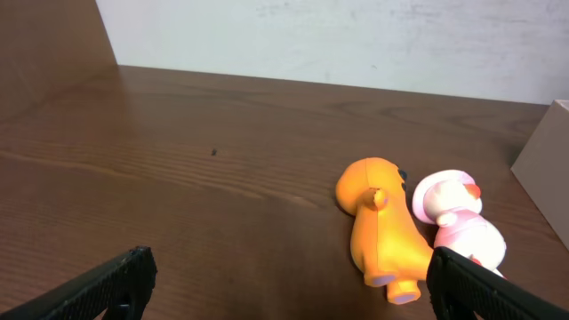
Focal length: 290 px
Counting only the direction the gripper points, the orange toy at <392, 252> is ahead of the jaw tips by 98 mm.
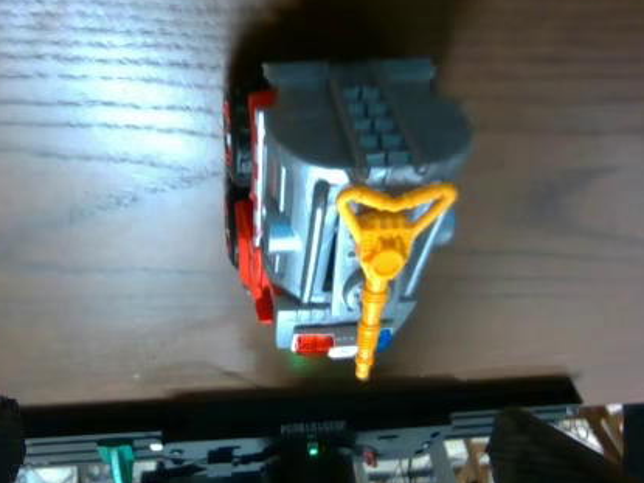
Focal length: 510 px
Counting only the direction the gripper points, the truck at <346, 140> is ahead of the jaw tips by 39 mm.
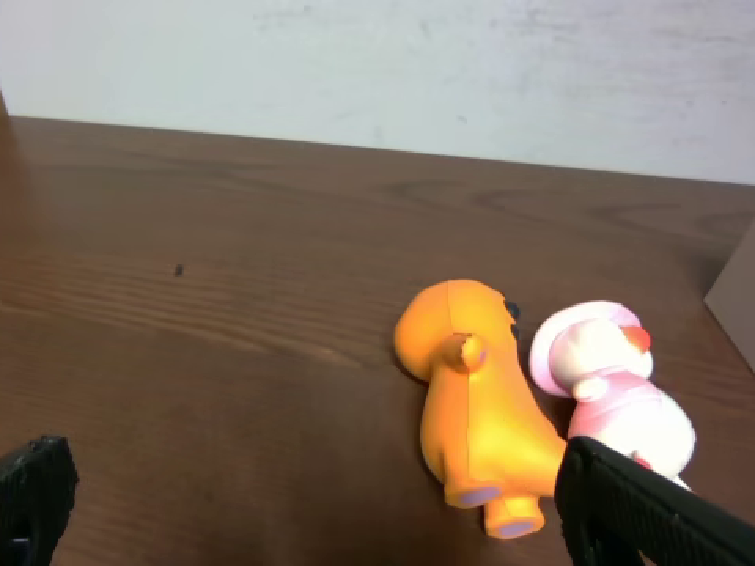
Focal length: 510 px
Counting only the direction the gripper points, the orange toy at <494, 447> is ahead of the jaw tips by 98 mm.
